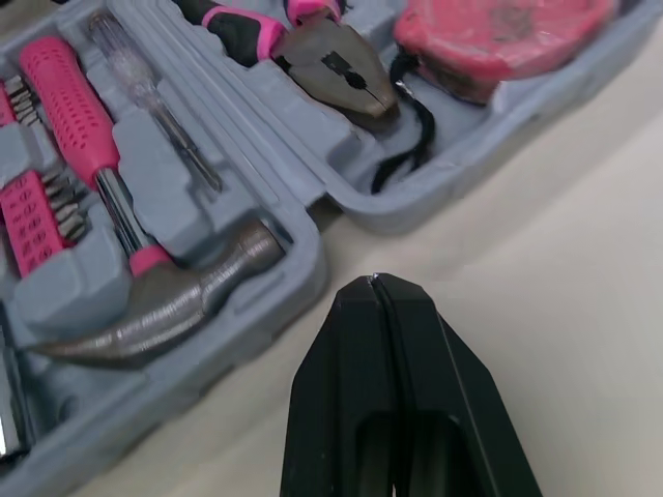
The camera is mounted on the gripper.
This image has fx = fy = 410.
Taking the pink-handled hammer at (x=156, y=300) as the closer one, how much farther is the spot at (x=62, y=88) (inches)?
Roughly 2 inches farther from the camera.

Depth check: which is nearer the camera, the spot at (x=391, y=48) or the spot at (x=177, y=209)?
Looks like the spot at (x=177, y=209).

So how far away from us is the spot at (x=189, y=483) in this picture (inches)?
Its depth is about 4 inches.

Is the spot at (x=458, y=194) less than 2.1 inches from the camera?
no

